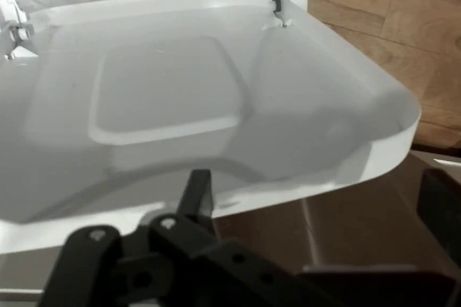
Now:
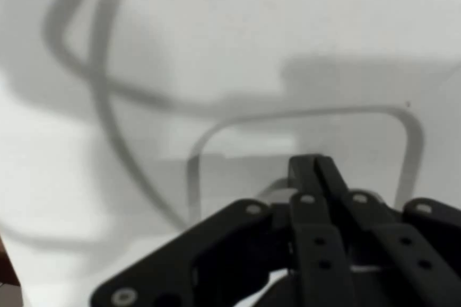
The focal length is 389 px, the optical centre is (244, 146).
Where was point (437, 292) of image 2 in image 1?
on the gripper
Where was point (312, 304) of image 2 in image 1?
on the gripper
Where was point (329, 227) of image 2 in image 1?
on the gripper
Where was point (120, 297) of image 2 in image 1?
on the gripper
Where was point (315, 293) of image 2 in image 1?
on the gripper
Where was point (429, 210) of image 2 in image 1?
on the gripper
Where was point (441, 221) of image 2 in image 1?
on the gripper
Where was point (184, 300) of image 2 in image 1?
on the gripper
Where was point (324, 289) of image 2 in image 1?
on the gripper
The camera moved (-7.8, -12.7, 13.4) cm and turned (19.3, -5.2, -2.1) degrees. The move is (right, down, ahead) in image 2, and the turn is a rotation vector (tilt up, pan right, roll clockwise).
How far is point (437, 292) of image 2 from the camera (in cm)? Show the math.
In image 1: it moves with the camera, so can't triangulate
Depth ≈ 7.8 cm
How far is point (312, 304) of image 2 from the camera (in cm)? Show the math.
In image 1: it moves with the camera, so can't triangulate
Depth ≈ 7.4 cm
